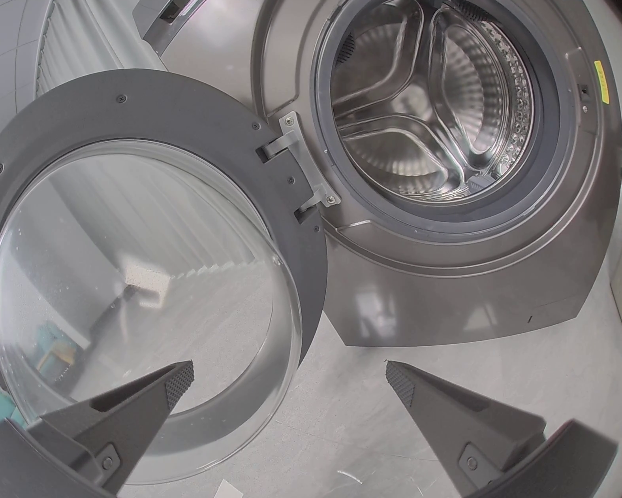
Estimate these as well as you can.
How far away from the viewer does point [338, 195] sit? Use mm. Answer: It's roughly 270 mm from the lens.
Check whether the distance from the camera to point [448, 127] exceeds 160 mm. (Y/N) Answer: Y
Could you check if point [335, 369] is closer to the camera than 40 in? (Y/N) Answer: Y
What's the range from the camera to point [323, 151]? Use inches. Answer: Depth: 9.3 in.
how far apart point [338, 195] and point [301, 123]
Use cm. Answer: Around 10.1 cm, point to point.
